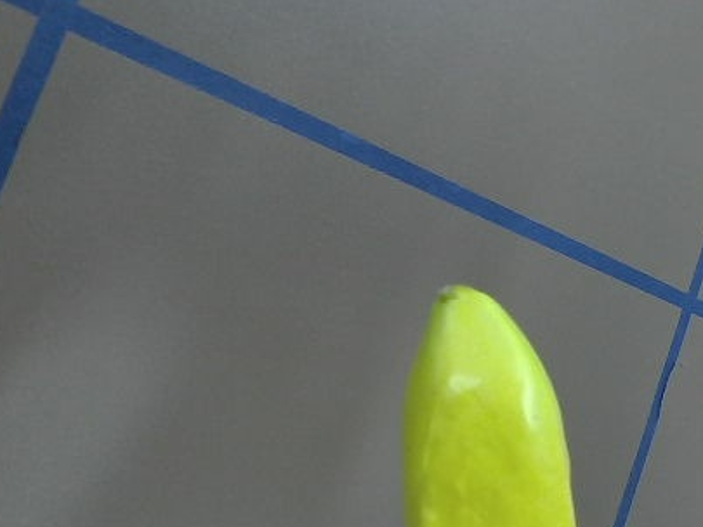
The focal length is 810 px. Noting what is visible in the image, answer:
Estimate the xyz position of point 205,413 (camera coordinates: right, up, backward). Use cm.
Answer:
(-6.1, -6.3, -34.9)

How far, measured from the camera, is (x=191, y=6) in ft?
1.04

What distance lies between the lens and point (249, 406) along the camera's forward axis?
358mm

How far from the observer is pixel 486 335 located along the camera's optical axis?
0.16m

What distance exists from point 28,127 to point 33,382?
0.310 feet

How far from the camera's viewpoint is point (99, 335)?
32.2cm

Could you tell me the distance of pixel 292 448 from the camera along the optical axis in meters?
0.37

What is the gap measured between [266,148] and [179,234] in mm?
51

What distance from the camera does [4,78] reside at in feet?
0.95

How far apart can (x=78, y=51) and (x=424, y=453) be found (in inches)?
8.57

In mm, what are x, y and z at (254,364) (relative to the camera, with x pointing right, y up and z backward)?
(-42, -44, -356)

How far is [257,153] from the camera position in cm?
34.1

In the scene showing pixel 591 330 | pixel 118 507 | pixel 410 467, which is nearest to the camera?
pixel 410 467

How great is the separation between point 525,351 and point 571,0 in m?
0.31

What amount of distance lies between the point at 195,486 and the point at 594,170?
0.862 feet

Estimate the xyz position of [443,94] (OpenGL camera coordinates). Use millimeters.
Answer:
(44, 81, -381)

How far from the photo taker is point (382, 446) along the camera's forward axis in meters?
0.40

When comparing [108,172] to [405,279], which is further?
[405,279]

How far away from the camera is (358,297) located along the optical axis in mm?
377

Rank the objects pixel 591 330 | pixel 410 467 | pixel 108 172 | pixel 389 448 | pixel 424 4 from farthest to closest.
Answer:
pixel 591 330 → pixel 389 448 → pixel 424 4 → pixel 108 172 → pixel 410 467

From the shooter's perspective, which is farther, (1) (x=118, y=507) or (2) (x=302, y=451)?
(2) (x=302, y=451)

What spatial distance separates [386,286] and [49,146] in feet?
0.52
